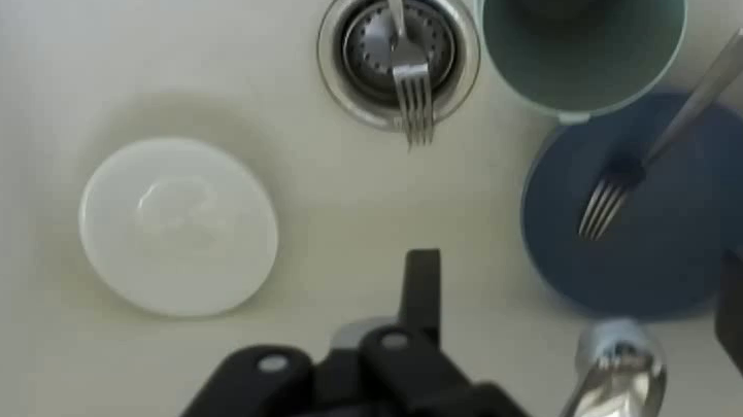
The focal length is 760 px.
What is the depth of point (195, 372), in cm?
51.9
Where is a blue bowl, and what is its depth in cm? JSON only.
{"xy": [698, 231], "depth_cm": 51.8}
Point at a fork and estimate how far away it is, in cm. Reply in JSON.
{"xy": [671, 136], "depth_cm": 47.5}
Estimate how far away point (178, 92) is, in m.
0.53
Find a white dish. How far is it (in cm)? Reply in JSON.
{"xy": [179, 231], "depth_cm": 53.8}
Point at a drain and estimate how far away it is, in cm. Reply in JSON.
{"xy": [372, 56], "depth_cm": 52.8}
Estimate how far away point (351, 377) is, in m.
0.12
